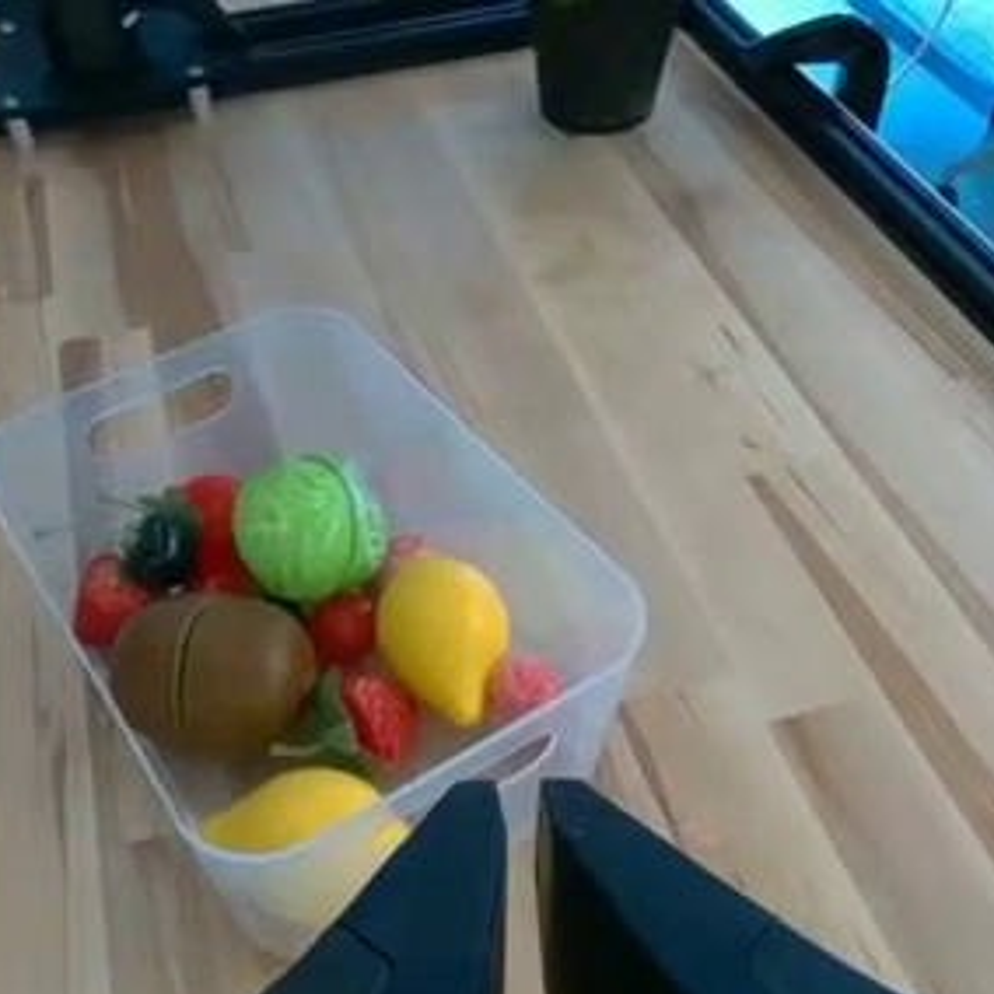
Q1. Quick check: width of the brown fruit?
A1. I'd estimate 6.7cm.

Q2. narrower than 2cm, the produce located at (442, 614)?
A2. no

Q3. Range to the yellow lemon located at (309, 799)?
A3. The yellow lemon located at (309, 799) sits about 29.8cm away.

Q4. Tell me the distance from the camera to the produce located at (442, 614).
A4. The camera is 33.0cm from the produce located at (442, 614).

